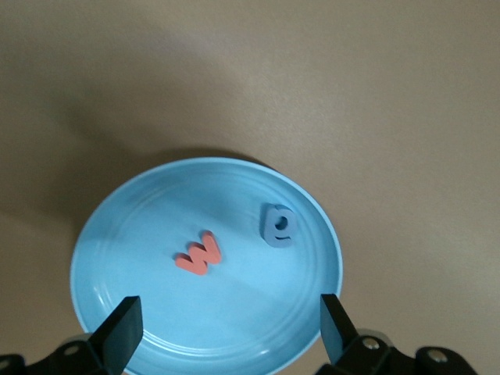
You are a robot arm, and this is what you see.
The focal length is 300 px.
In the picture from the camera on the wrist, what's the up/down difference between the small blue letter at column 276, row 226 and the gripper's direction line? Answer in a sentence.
Go 23 mm up.
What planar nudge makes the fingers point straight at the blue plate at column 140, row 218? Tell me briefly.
Roughly 69 mm to the left and 32 mm up.
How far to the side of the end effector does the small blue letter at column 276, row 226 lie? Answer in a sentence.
I'd say 31 mm to the right.
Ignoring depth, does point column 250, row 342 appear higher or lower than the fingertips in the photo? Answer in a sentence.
In the photo, point column 250, row 342 appears lower than the fingertips.
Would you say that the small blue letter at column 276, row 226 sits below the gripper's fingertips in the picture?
No.
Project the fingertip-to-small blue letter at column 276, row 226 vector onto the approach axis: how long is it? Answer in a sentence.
It's 70 mm.
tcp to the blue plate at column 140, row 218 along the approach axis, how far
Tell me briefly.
Approx. 58 mm.
